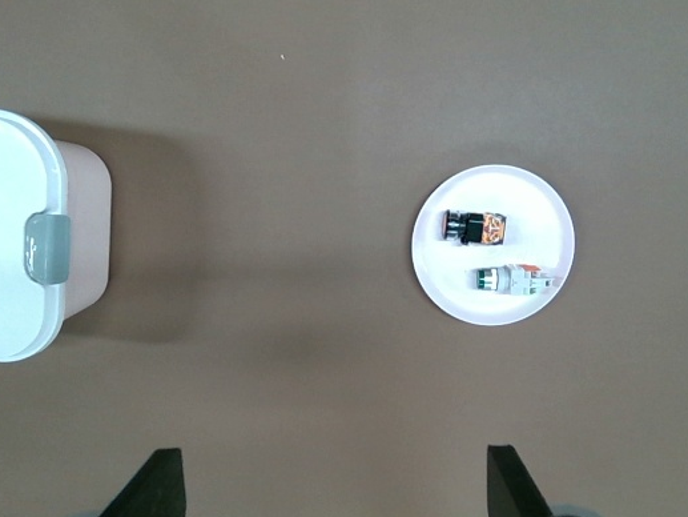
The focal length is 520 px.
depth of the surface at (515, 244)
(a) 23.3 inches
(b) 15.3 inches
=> a
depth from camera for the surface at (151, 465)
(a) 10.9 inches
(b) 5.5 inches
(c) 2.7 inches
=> b
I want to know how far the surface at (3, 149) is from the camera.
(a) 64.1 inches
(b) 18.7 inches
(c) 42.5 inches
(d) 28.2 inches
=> b
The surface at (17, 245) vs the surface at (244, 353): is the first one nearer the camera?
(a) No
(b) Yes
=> b
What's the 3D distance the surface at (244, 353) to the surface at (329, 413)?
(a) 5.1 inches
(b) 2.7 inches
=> a
